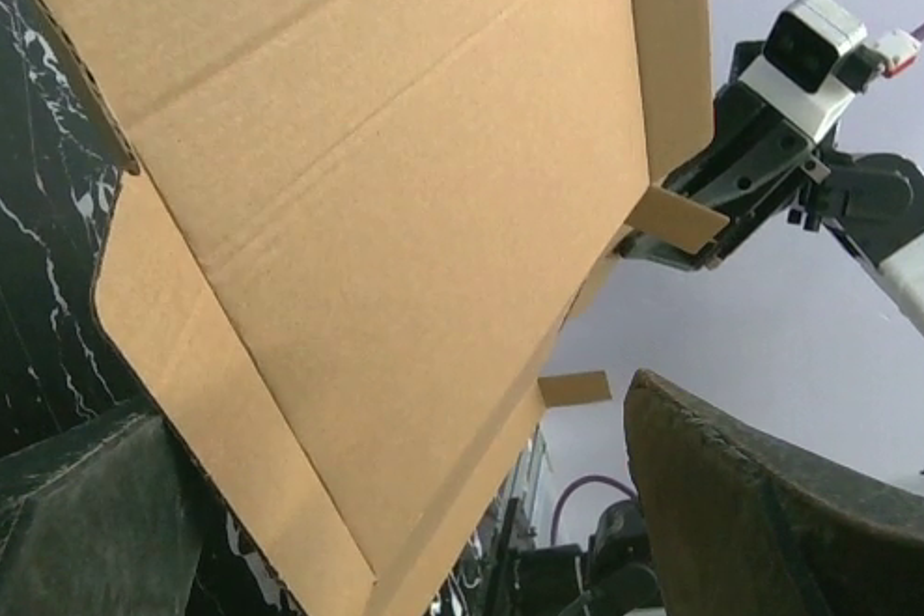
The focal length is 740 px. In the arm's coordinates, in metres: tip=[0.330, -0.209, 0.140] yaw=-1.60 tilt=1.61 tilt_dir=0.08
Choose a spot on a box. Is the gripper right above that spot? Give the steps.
Box: at (376, 64)
Where the gripper would land: (339, 405)
Gap right in the image ≈ -0.048 m, ignoring height (the point only appears right of the landing spot because of the viewpoint)
Gap up in the image ≈ 0.044 m
Image right, in the arm's axes = (cos(yaw), sin(yaw)) = (cos(-1.60), sin(-1.60)) = (-0.029, -1.000)
Image up, in the arm's axes = (-sin(yaw), cos(yaw)) = (1.000, -0.029)
Move = gap right · image right + gap up · image up = -0.048 · (-0.029, -1.000) + 0.044 · (1.000, -0.029) = (0.045, 0.047) m
Target = tip + move = (0.330, -0.209) + (0.045, 0.047) = (0.375, -0.162) m
Length of the move = √(0.045² + 0.047²) = 0.065 m
Lined up (within 0.02 m)? 0.065 ≥ 0.02, so no
